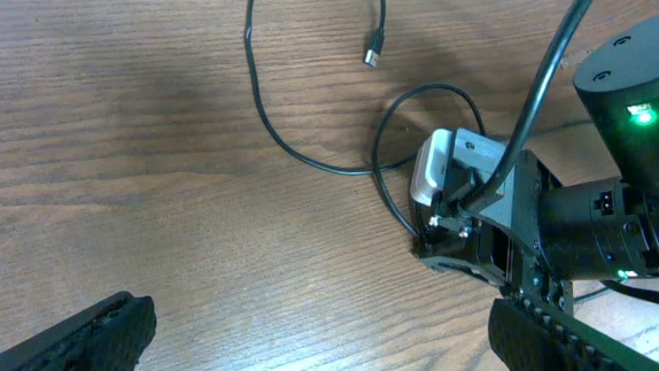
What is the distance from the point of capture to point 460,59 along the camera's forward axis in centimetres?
39.0

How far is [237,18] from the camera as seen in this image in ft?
1.075

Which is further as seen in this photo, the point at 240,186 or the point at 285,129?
the point at 285,129

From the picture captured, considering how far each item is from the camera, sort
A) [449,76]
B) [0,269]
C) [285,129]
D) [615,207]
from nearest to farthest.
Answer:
[615,207] → [0,269] → [285,129] → [449,76]

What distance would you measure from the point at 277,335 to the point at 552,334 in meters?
0.228

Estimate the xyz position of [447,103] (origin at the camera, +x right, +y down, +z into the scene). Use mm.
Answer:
(116, -81, 369)

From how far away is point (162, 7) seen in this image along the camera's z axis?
0.311 m

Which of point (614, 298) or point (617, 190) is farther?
point (614, 298)

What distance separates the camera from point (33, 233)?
24.3 cm

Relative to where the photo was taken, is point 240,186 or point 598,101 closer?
point 598,101

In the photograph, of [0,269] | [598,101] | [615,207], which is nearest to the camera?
[598,101]

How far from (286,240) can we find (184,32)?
7.64 inches

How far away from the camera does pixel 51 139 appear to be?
26.0 centimetres

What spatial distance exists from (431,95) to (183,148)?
0.235 m

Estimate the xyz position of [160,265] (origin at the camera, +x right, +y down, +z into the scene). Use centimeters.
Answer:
(-11.9, 5.6, 26.0)

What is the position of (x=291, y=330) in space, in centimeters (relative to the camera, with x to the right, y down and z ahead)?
(-2.8, 10.6, 27.4)

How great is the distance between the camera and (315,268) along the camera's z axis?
0.953 feet

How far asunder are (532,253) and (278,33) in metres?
0.269

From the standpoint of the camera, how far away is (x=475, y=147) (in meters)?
0.212

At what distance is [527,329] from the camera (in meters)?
0.078

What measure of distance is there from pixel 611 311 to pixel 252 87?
397 millimetres

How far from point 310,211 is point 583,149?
0.316 m

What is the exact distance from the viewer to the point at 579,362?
64mm
